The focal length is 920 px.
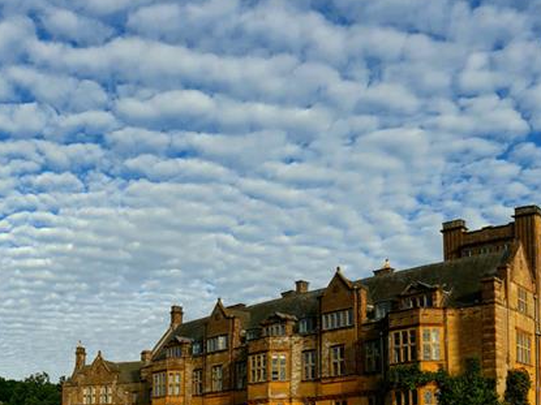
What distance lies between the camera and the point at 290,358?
6807 cm

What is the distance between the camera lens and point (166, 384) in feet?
263

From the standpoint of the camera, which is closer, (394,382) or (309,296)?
(394,382)

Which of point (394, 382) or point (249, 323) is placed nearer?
point (394, 382)

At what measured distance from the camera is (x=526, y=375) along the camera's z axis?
58.2m

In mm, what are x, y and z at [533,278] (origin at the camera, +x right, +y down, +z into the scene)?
(17487, 5016, 64458)

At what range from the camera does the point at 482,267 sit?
203 ft

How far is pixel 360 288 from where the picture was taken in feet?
214

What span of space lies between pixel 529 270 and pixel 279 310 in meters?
20.7

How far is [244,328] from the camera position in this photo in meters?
77.3

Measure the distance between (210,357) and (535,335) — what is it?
89.2ft

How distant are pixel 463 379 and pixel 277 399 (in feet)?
50.5

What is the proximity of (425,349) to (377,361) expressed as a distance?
5388 mm

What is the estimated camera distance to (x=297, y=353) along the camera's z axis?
68436 millimetres

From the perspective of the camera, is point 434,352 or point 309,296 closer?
point 434,352

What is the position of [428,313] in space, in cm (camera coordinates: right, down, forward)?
(961, 680, 5863)

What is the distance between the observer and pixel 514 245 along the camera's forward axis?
61.3m

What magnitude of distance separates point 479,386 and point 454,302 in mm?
6403

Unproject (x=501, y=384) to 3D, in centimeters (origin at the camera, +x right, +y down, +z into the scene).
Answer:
(1348, 1074, 5687)

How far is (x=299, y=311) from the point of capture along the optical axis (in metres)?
73.3

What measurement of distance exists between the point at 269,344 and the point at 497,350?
17.5 m
